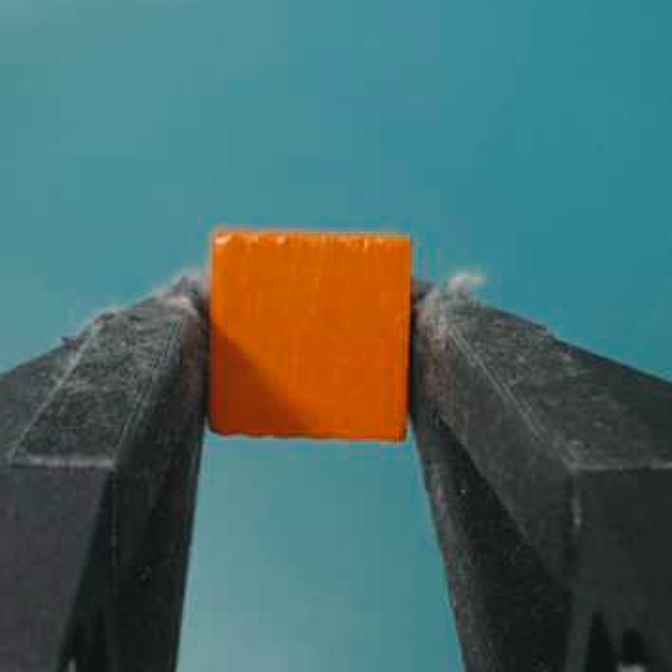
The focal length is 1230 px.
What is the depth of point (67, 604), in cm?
7.9
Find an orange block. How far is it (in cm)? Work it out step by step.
Pixel: (310, 306)
Opposite edges: (305, 435), (312, 232)
Span in the image = sqrt((312 - 305)**2 + (435 - 232)**2) = 203 px
True span ~ 2.3 cm
Distance = focal length * true span / span in the image = 1230 * 2.3 / 203 = 13.9 cm
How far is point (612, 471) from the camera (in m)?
0.091
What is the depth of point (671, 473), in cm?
9.0
